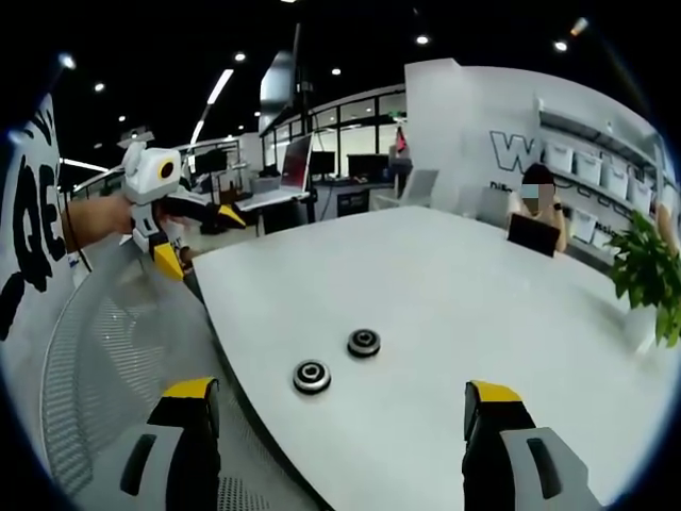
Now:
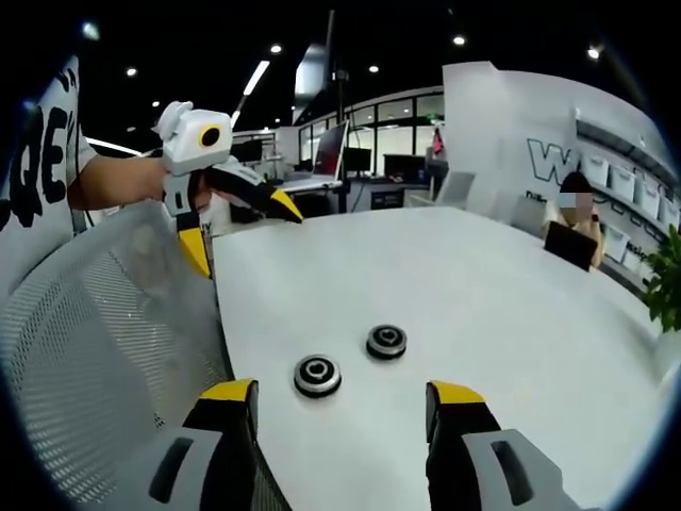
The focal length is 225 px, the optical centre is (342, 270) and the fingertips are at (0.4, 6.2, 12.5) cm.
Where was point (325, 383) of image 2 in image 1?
[319, 382]
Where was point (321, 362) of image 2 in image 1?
[314, 365]
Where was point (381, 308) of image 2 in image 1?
[356, 313]
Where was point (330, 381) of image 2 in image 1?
[322, 380]
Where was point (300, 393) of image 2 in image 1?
[299, 392]
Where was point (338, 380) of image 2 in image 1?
[329, 378]
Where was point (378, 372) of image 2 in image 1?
[360, 368]
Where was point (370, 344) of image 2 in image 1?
[351, 346]
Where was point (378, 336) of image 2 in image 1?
[356, 339]
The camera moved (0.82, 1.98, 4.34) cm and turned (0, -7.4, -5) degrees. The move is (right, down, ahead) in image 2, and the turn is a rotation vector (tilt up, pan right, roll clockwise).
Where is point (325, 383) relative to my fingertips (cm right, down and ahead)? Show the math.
Match in image 1: (319, 382)
Lens distortion: too large to triangulate
Depth ≈ 17.5 cm
Right of the camera ≈ -1.4 cm
Down from the camera ≈ 9.6 cm
From the fingertips = (right, down, depth) - fingertips = (-1.4, 9.6, 17.5) - (0.4, 6.2, 12.5) = (-1.8, 3.4, 5.0) cm
Between the fingers? no
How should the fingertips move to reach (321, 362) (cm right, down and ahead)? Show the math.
Match in image 1: (314, 365)
Lens distortion: too large to triangulate
Depth ≈ 19.5 cm
Right of the camera ≈ -1.9 cm
Down from the camera ≈ 8.5 cm
From the fingertips = (right, down, depth) - fingertips = (-1.9, 8.5, 19.5) - (0.4, 6.2, 12.5) = (-2.3, 2.3, 7.0) cm
Between the fingers? no
